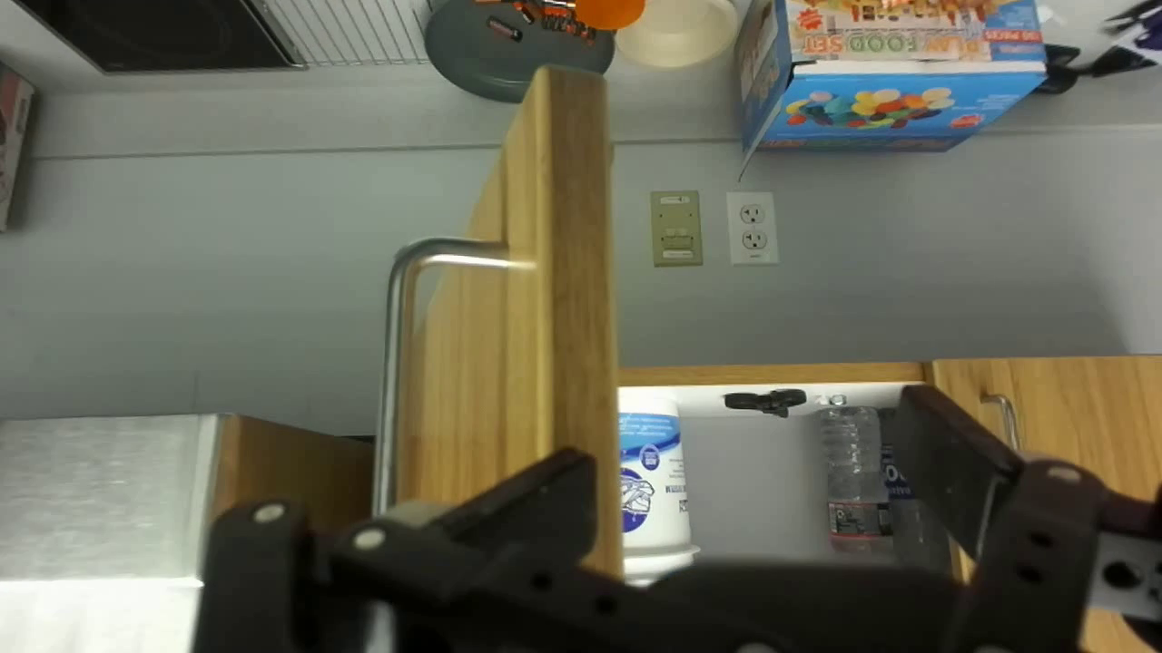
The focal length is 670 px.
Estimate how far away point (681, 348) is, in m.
0.94
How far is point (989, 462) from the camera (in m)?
0.12
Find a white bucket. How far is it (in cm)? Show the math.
Location: (655, 518)
Edge pixels: (642, 391), (658, 549)
Size in pixels = √((658 - 642)² + (549 - 391)²) = 159 px
Real size ≈ 14.5 cm
Depth = focal length × real size / size in pixels = 670 × 14.5 / 159 = 61.1 cm
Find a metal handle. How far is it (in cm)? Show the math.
Location: (999, 400)
Edge pixels: (992, 394), (1020, 438)
Size in pixels = √((1020 - 992)² + (438 - 394)²) = 52 px
Real size ≈ 4.2 cm
Depth = focal length × real size / size in pixels = 670 × 4.2 / 52 = 54.1 cm
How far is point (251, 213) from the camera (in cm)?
101.1
